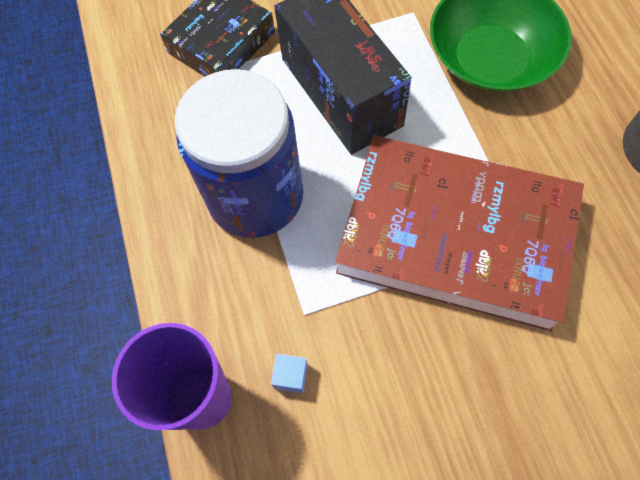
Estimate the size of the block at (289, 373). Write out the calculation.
Actual span ~ 2.7 cm
Edge pixels: (287, 390), (292, 356)
Span in the image = sqrt((292 - 287)**2 + (390 - 356)**2) = 34 px
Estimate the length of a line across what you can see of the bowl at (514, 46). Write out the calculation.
Actual span ~ 12.7 cm
Edge pixels: (433, 46), (570, 46)
Span in the image = 570 - 433 = 137 px
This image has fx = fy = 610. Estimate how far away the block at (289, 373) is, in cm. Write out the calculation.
Depth = focal length * actual span / span in the image = 610 * 2.7 / 34 = 48.4 cm
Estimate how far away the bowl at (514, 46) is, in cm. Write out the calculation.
Depth = focal length * actual span / span in the image = 610 * 12.7 / 137 = 56.5 cm
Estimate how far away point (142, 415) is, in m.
0.400
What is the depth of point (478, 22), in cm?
61.9
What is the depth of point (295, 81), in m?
0.604
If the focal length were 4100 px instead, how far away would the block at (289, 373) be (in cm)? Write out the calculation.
Depth = focal length * actual span / span in the image = 4100 * 2.7 / 34 = 325.6 cm
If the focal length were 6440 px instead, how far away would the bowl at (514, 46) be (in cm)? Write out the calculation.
Depth = focal length * actual span / span in the image = 6440 * 12.7 / 137 = 597.0 cm
